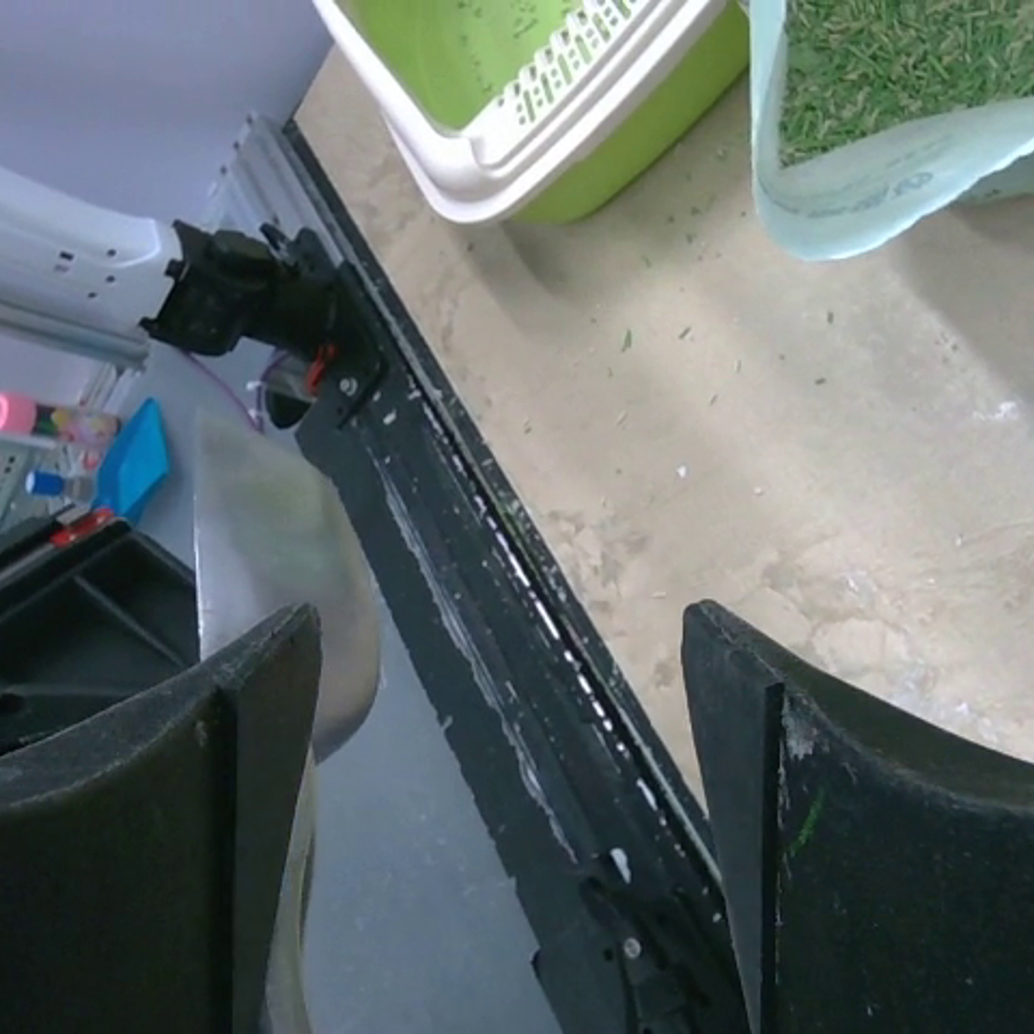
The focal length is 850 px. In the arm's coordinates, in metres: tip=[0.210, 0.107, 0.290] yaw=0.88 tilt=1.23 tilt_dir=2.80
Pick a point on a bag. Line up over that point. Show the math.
Bag: at (1022, 141)
Going straight down, the gripper lands at: (974, 658)
Gap right in the picture ≈ 0.071 m
Gap up in the picture ≈ 0.110 m
Picture right, in the arm's axes = (cos(yaw), sin(yaw)) = (cos(0.88), sin(0.88)) = (0.637, 0.771)
Picture up, in the arm's axes = (-sin(yaw), cos(yaw)) = (-0.771, 0.637)
Move = gap right × picture right + gap up × picture up = 0.071 × (0.637, 0.771) + 0.110 × (-0.771, 0.637) = (-0.040, 0.125) m
Goal = tip + move = (0.210, 0.107) + (-0.040, 0.125) = (0.170, 0.232) m
Distance to move = √((-0.040)² + 0.125²) = 0.131 m
Lined up before moving (within 0.02 m)? 0.131 ≥ 0.02, so no
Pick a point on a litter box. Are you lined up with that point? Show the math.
Litter box: at (524, 108)
Going straight down, the gripper lands at: (974, 658)
Gap right in the picture ≈ -0.162 m
Gap up in the picture ≈ 0.289 m
Picture right, in the arm's axes = (cos(yaw), sin(yaw)) = (cos(0.88), sin(0.88)) = (0.637, 0.771)
Picture up, in the arm's axes = (-sin(yaw), cos(yaw)) = (-0.771, 0.637)
Move = gap right × picture right + gap up × picture up = -0.162 × (0.637, 0.771) + 0.289 × (-0.771, 0.637) = (-0.326, 0.059) m
Goal = tip + move = (0.210, 0.107) + (-0.326, 0.059) = (-0.116, 0.166) m
Distance to move = √((-0.326)² + 0.059²) = 0.331 m
Lined up (within 0.02 m)? 0.331 ≥ 0.02, so no
